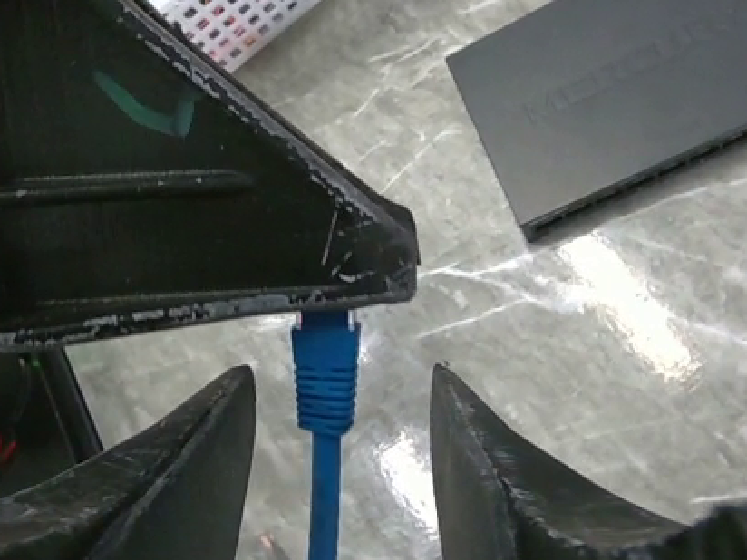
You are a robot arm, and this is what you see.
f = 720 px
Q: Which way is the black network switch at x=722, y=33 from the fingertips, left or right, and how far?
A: right by 0.160 m
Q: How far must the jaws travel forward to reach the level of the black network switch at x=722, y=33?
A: 0.206 m
